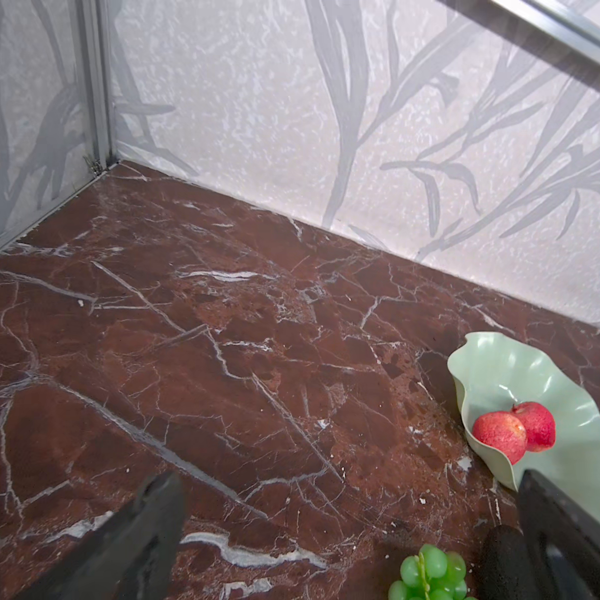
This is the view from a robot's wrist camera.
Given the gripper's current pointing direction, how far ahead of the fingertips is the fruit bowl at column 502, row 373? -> roughly 32.1 cm
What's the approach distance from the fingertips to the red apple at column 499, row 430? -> roughly 21.3 cm
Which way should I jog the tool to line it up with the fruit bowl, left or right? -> right
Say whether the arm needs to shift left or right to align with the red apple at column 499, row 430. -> right
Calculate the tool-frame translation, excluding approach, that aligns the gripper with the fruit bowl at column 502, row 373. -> 22.4 cm to the right; 21.7 cm down
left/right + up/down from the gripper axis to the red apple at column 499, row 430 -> 17.2 cm to the right; 20.5 cm down
